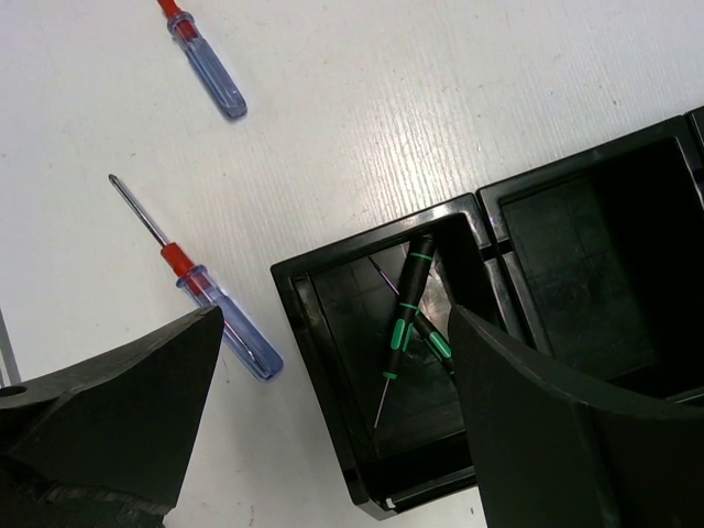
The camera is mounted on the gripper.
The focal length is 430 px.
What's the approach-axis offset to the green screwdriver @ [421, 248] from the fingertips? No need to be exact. 12 centimetres.
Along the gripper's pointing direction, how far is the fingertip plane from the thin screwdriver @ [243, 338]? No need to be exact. 7 centimetres.
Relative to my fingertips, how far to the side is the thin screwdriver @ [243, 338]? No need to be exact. 7 centimetres left.
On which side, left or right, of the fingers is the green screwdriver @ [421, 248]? Right.
